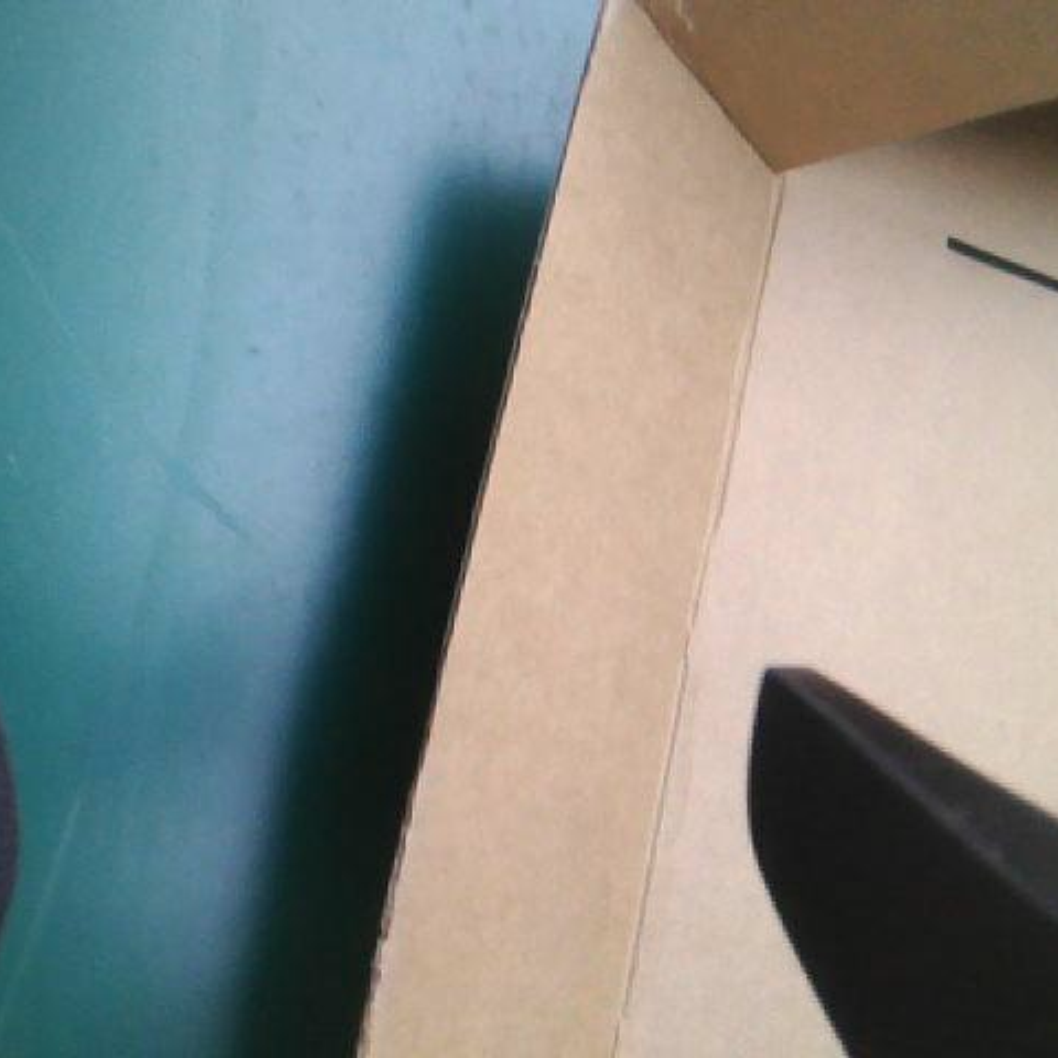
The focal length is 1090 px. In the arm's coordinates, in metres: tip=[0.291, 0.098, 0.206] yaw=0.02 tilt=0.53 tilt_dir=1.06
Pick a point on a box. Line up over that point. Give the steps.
Box: at (790, 439)
Spot straight below the gripper: (206, 669)
Offset right in the image: about 0.160 m
Offset up in the image: about 0.055 m
Image right, in the arm's axes = (cos(yaw), sin(yaw)) = (cos(0.02), sin(0.02)) = (1.000, 0.020)
Image up, in the arm's axes = (-sin(yaw), cos(yaw)) = (-0.020, 1.000)
Move = offset right * image right + offset up * image up = 0.160 * (1.000, 0.020) + 0.055 * (-0.020, 1.000) = (0.159, 0.058) m
Goal = tip + move = (0.291, 0.098) + (0.159, 0.058) = (0.450, 0.156) m
Distance to move = sqrt(0.159^2 + 0.058^2) = 0.169 m
Lined up already (within 0.02 m)? 0.169 >= 0.02, so no
